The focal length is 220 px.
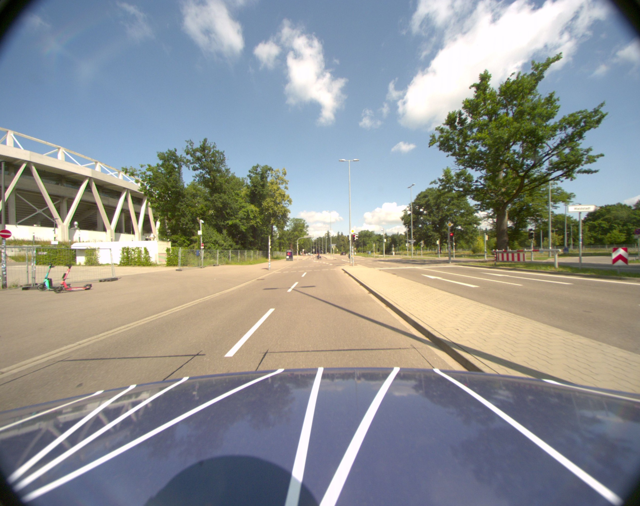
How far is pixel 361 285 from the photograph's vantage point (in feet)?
33.9

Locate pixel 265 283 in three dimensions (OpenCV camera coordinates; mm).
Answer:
(-3339, 1681, 13442)

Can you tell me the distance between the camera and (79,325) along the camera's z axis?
5713mm

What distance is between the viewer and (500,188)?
1986 centimetres

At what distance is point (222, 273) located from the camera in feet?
65.0

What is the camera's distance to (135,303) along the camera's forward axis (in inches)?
323

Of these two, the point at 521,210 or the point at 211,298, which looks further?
the point at 521,210

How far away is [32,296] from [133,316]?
24.7 feet

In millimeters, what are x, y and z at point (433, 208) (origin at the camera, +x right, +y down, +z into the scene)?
(30295, -12659, 60465)

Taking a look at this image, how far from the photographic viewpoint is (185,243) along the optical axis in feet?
130

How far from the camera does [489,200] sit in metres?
20.6

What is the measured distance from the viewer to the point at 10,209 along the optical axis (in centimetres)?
5388

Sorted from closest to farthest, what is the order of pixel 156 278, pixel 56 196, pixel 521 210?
pixel 156 278 < pixel 521 210 < pixel 56 196

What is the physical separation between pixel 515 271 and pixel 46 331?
65.6 feet

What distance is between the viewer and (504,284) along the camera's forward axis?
992 centimetres

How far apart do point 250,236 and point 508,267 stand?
42109 mm

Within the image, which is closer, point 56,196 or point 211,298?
point 211,298

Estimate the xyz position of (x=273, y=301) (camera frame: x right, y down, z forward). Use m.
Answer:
(-1.76, 1.67, 8.26)

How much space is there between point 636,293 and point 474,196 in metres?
16.6

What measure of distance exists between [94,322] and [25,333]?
43.4 inches

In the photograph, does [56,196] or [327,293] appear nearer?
[327,293]

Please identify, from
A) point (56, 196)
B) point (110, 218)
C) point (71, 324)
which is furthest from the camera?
point (110, 218)

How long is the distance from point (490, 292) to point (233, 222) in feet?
111
